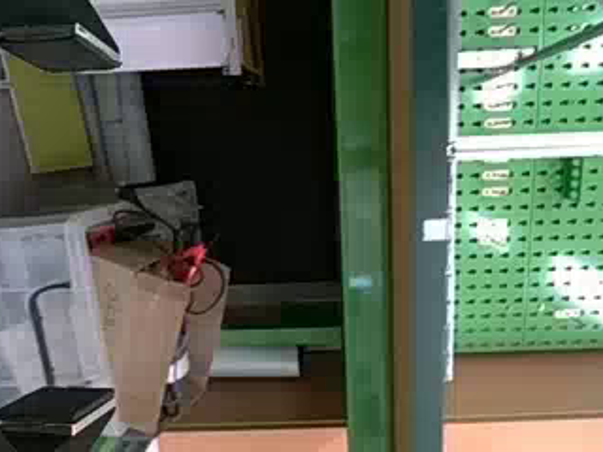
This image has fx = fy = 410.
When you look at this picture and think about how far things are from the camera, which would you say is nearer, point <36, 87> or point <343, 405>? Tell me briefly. Going with point <36, 87>.
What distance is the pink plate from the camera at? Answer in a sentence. This photo doesn't show any pink plate.
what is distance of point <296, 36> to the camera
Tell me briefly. Somewhere near 1.164 m.
